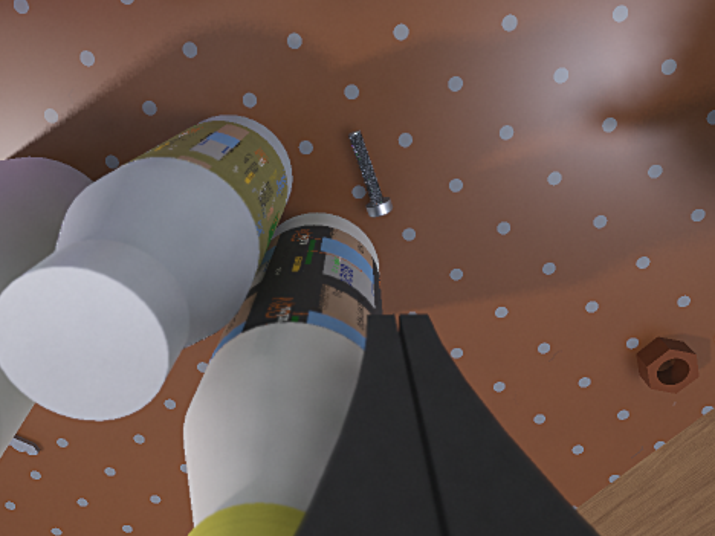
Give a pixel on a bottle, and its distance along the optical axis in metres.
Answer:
[278, 390], 0.114 metres

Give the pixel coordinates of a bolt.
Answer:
[370, 177]

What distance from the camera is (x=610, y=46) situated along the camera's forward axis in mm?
192

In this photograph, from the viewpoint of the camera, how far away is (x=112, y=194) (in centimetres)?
11.5

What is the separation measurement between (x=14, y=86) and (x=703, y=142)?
24.7cm

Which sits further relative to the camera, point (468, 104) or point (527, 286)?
point (527, 286)

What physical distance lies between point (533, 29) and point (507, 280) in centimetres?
9.2

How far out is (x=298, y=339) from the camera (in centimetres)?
12.7

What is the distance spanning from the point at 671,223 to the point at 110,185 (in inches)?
7.77

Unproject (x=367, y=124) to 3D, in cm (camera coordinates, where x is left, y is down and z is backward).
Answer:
(-0.4, -5.2, -20.2)

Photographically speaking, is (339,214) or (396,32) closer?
(396,32)

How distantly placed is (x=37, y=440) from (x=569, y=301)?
0.244 metres

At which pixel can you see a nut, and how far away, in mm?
(672, 373), 237 mm

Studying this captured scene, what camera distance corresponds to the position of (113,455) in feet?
0.858

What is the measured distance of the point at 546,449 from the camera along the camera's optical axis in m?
0.258

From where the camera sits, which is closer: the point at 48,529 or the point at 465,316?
the point at 465,316

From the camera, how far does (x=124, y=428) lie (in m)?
0.255

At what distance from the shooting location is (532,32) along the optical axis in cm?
19.0

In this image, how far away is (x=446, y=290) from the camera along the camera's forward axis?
22.8 centimetres

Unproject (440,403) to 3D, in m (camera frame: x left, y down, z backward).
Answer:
(-0.013, 0.021, -0.086)
